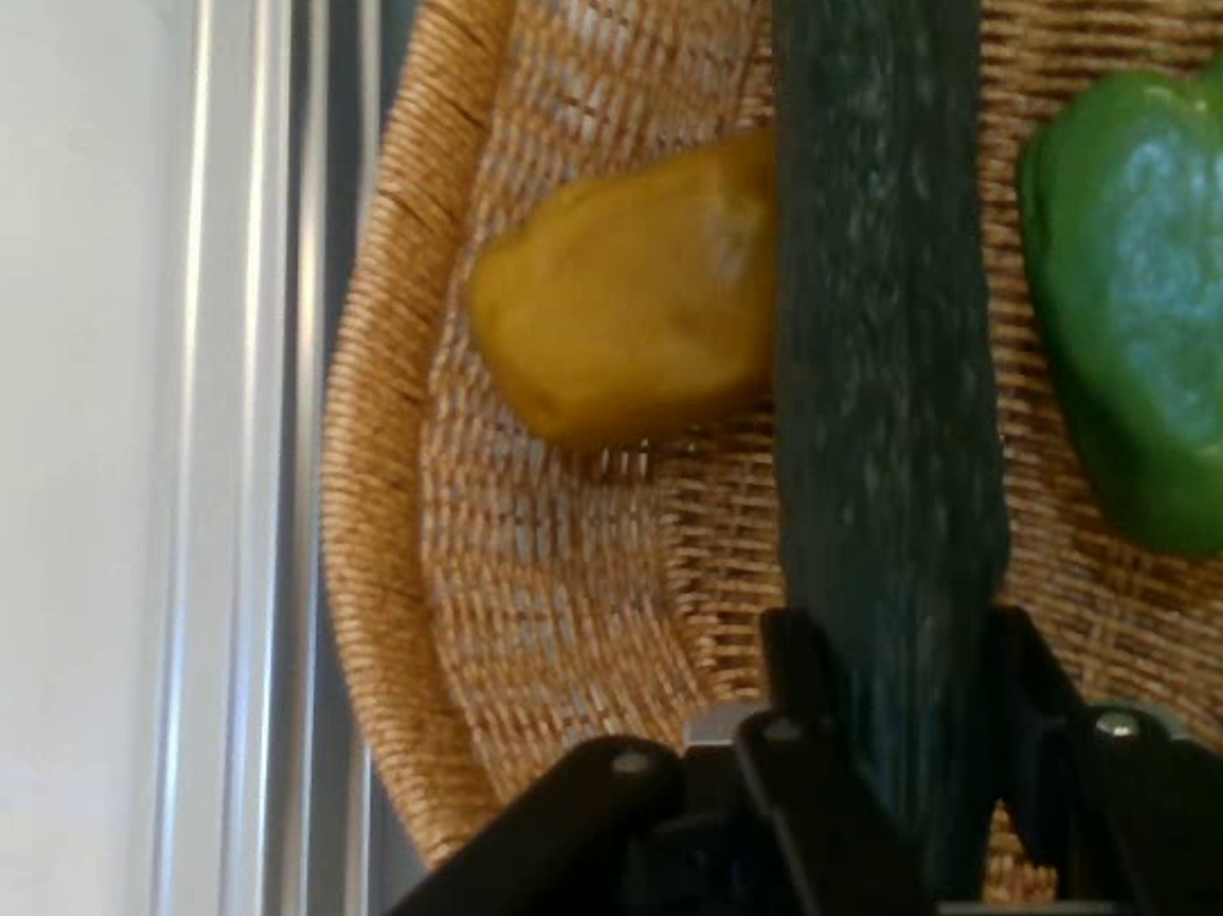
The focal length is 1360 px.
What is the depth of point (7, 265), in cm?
47.1
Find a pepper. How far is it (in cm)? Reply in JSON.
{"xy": [1210, 274], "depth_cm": 21.4}
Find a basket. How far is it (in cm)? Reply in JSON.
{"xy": [490, 569], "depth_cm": 31.7}
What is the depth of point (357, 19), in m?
0.531
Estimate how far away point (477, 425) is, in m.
0.320
